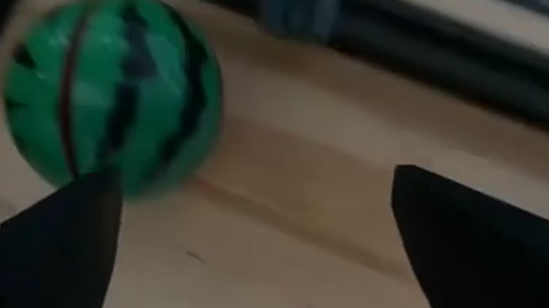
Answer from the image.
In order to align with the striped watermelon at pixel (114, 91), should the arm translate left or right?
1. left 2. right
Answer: 1
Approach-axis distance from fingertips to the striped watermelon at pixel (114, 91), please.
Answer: 2.1 cm
